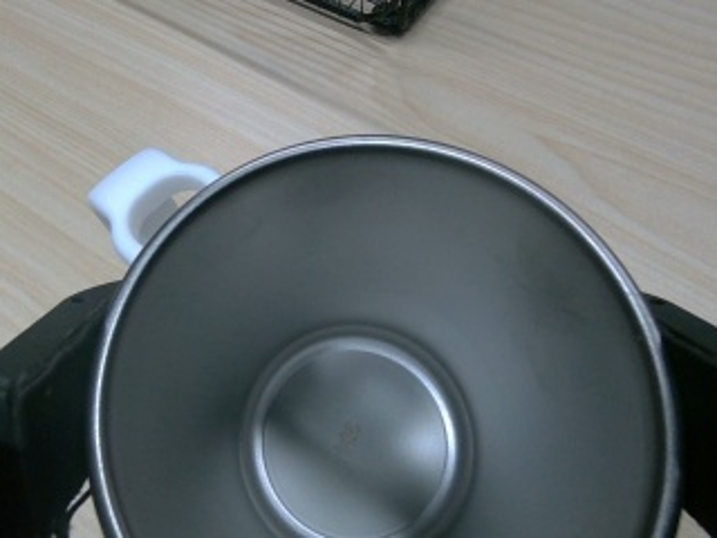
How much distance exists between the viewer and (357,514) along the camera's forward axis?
94mm

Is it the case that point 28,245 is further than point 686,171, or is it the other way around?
point 686,171

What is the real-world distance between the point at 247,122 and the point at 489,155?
109 mm

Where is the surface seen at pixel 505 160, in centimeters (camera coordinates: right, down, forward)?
(6.3, -4.7, 21.6)

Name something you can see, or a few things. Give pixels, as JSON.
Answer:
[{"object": "white handle", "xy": [142, 193]}]

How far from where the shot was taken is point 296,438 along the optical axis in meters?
0.10

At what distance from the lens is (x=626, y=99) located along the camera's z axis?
23.4 cm

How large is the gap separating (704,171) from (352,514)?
0.21 meters

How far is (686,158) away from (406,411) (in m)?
0.19

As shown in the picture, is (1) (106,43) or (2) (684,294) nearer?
(2) (684,294)

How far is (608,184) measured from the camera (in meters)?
0.21

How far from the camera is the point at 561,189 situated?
0.21 m

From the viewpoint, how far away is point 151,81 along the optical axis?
9.10 inches

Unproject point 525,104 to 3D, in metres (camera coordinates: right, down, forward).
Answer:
(0.076, -0.076, 0.231)

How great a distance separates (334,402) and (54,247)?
155 millimetres

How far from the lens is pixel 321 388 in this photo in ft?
0.33

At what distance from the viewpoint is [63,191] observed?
0.663 ft

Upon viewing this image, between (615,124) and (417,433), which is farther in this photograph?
(615,124)
